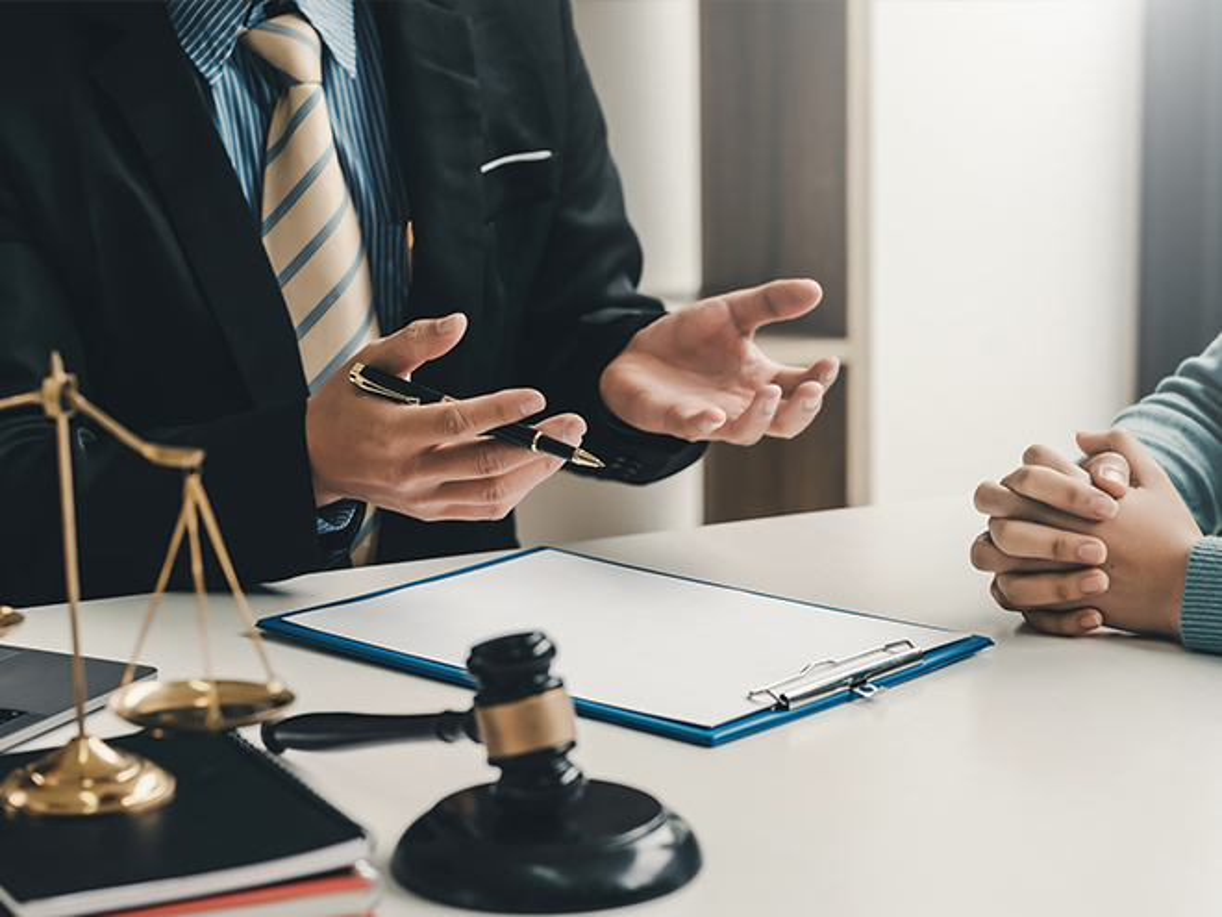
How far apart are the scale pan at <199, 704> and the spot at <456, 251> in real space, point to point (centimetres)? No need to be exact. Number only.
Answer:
87
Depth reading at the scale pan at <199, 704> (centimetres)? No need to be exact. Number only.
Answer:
75
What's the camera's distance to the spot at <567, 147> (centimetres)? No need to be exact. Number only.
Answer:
178
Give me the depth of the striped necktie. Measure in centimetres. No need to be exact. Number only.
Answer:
149
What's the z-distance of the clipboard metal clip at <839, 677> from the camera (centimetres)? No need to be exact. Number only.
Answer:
99
